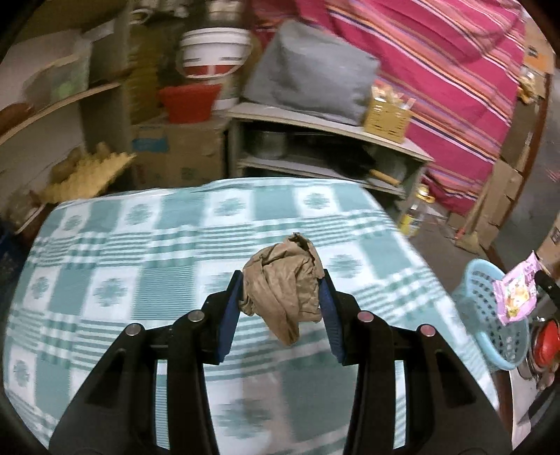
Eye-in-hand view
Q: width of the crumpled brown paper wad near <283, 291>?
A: 4.5 centimeters wide.
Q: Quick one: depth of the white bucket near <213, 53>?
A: Estimated at 61.2 centimeters.
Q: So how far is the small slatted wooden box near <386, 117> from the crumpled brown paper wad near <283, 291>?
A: Close to 75.8 centimeters.
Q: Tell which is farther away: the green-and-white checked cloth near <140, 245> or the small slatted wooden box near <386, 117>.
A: The small slatted wooden box is further away.
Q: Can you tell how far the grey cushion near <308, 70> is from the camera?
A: About 61.0 centimeters from the camera.
